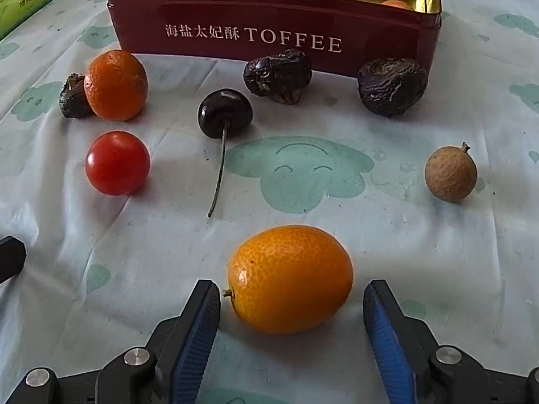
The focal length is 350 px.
the orange seen at (291, 276) width (real) - 4.0 centimeters
